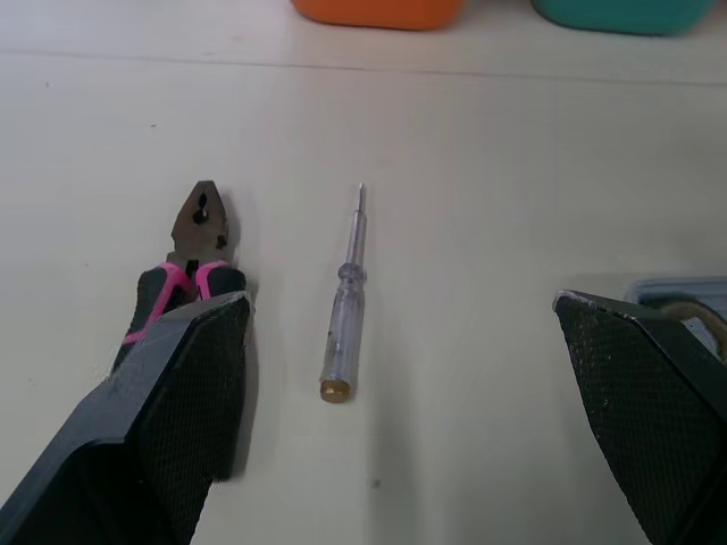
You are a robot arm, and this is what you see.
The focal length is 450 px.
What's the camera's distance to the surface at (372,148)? Roughly 286 mm from the viewpoint.
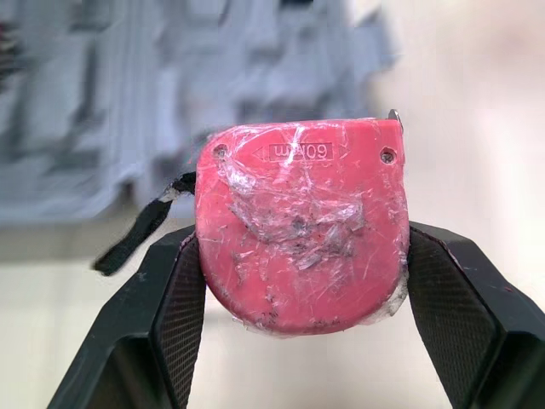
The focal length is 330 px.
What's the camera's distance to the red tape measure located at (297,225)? Roughly 88 mm from the viewpoint.
